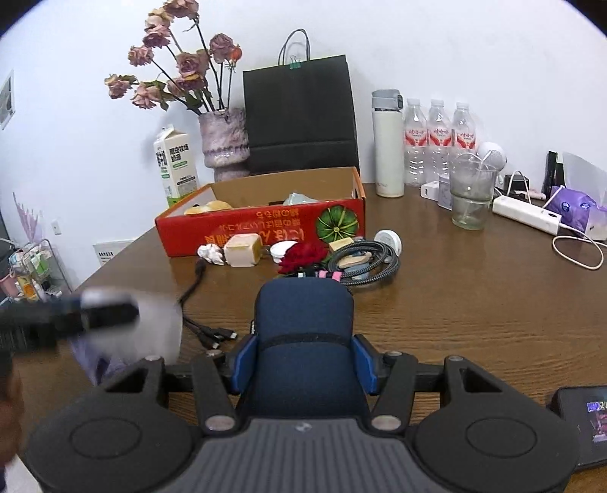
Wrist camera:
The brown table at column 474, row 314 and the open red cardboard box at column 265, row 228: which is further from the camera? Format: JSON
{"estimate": "open red cardboard box"}

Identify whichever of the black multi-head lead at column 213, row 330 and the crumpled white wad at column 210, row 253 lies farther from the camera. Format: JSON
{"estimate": "crumpled white wad"}

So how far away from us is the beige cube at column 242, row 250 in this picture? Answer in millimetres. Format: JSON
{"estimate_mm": 366}

